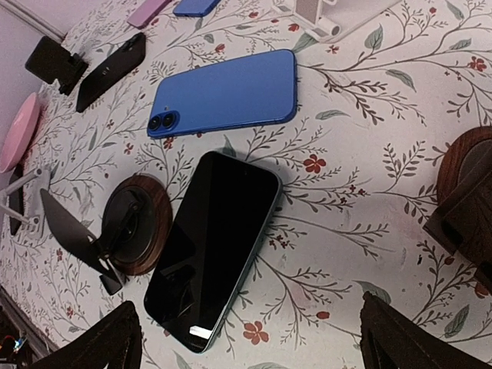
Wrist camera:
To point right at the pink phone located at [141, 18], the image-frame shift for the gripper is up.
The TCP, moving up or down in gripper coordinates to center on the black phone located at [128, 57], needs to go 11 cm up.
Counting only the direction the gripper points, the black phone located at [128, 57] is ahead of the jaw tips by 29 cm.
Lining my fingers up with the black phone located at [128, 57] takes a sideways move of 16 cm to the left.
